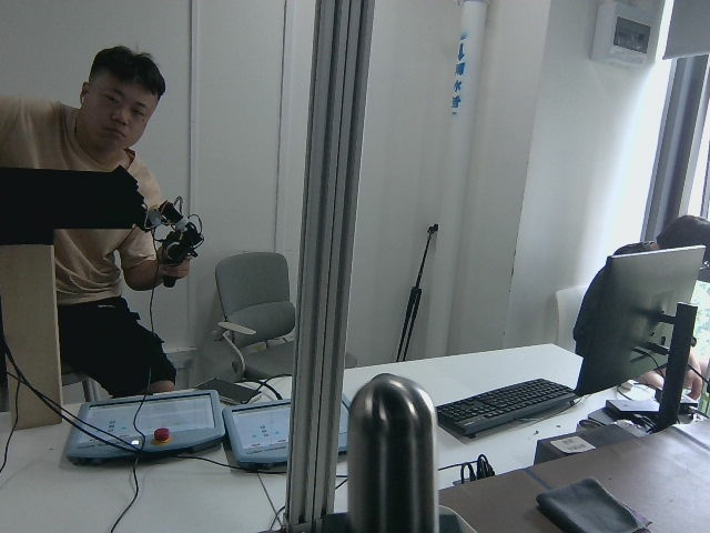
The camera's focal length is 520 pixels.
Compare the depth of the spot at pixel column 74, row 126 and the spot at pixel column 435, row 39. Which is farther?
the spot at pixel column 435, row 39
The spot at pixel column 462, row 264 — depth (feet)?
9.1 feet
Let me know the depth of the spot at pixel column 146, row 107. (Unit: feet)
4.8 feet
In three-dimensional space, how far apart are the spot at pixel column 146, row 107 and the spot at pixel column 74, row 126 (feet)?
0.7 feet
